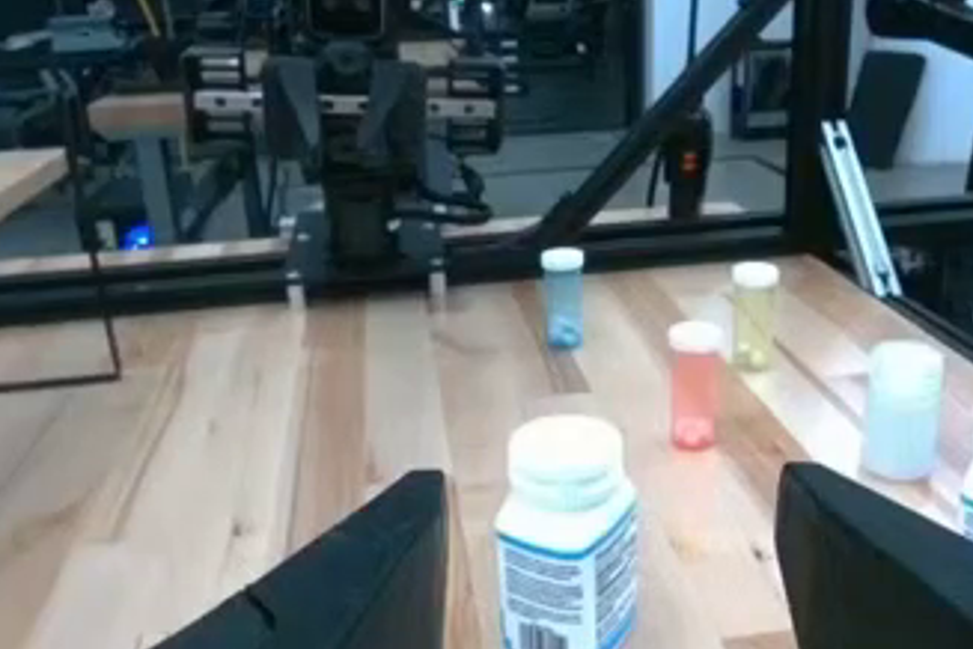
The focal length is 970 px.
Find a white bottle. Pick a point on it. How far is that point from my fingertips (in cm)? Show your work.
Where the fingertips would meet: at (610, 512), depth ≈ 11.0 cm
White bottle: at (566, 516), depth ≈ 31.8 cm
Forward = object depth − fingertip depth = 31.8 − 11.0 = 20.8 cm
Right of the fingertips ≈ 0.5 cm
Down from the fingertips ≈ 3.8 cm
Straight-line distance = √(forward² + right² + down²) = √(20.8² + 0.5² + 3.8²) = 21.2 cm
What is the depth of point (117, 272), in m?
0.768
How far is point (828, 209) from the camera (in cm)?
78.2
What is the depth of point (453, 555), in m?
0.414
